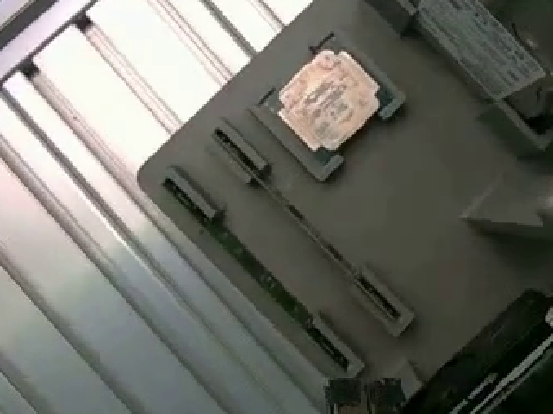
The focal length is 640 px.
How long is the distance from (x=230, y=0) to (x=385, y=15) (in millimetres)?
87

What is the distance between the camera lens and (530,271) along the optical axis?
34.1 centimetres

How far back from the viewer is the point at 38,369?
0.368 m

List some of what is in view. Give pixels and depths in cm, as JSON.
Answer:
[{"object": "square silver processor", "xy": [330, 98], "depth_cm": 33.5}]

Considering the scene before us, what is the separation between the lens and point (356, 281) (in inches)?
12.94

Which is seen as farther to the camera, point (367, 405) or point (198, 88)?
point (198, 88)

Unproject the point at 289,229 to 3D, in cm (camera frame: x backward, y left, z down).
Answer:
(-35.0, -0.8, 1.2)

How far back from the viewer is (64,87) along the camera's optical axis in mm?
367

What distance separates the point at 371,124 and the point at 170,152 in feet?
0.361

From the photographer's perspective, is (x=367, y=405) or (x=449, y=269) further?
(x=449, y=269)

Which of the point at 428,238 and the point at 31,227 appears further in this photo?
the point at 31,227

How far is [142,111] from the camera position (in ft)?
1.192

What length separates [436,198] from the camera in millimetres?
345

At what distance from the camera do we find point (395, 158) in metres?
0.345

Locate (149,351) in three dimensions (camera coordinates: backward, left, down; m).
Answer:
(-0.363, 0.070, 0.080)

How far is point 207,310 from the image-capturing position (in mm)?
361

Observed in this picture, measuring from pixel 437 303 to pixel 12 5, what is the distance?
0.943ft

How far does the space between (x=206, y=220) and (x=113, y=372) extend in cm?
10.5
